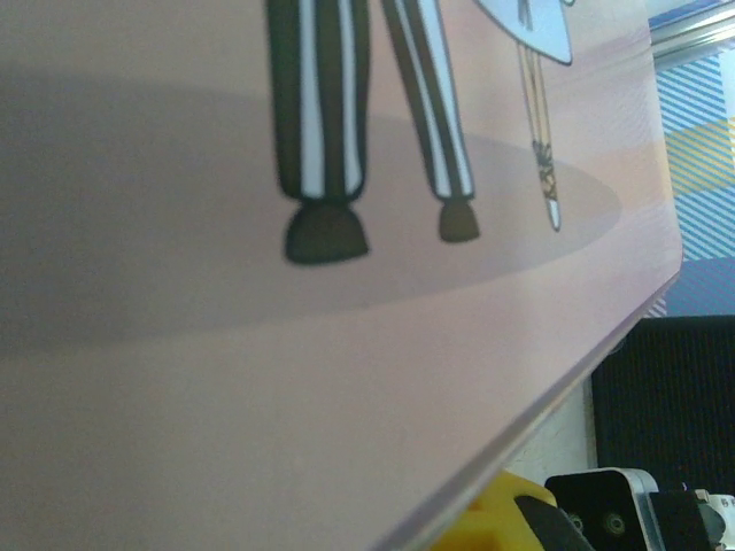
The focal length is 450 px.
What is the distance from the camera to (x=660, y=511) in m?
0.179

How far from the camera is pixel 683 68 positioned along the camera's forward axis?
605 mm

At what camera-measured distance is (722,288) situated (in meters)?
0.551

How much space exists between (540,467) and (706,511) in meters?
0.162

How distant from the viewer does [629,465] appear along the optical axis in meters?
0.436

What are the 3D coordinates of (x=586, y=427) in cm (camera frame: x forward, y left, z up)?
(46.3, -23.3, -15.6)

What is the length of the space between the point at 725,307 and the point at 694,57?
0.331 metres

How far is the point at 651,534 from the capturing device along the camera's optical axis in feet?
0.581

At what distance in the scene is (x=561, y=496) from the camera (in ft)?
0.676

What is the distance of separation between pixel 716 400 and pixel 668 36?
47.3cm

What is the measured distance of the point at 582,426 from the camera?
1.489 feet

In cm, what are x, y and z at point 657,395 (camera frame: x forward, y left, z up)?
(43.0, -28.6, -11.4)

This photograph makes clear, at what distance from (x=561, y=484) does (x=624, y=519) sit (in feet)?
0.093

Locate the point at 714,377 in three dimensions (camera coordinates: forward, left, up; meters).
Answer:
(0.405, -0.321, -0.091)

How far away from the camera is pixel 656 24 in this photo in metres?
0.582

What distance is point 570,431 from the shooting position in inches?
16.31
